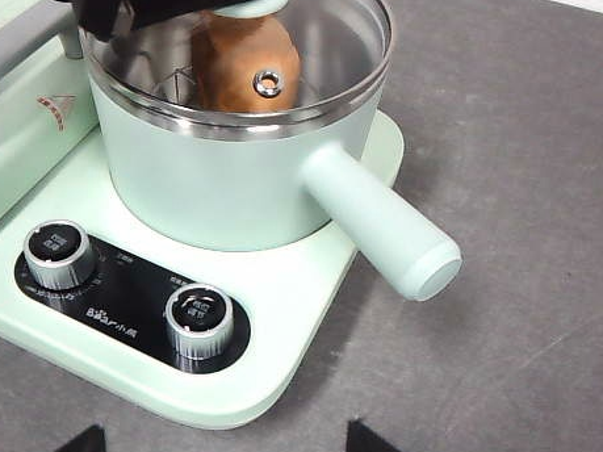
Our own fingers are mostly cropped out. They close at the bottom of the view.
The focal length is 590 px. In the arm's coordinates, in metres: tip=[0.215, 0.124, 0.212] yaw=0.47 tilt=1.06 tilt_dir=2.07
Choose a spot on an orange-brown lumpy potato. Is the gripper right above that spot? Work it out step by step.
Orange-brown lumpy potato: at (243, 59)
Spot straight below the gripper: below the picture
Gap right in the picture ≈ 0.005 m
Gap up in the picture ≈ 0.226 m
Picture right, in the arm's axes = (cos(yaw), sin(yaw)) = (cos(0.47), sin(0.47)) = (0.892, 0.453)
Picture up, in the arm's axes = (-sin(yaw), cos(yaw)) = (-0.453, 0.892)
Move = gap right × picture right + gap up × picture up = 0.005 × (0.892, 0.453) + 0.226 × (-0.453, 0.892) = (-0.098, 0.204) m
New position = tip + move = (0.215, 0.124) + (-0.098, 0.204) = (0.117, 0.328) m
Length of the move = √((-0.098)² + 0.204²) = 0.226 m
Lined up (within 0.02 m)? 0.226 ≥ 0.02, so no
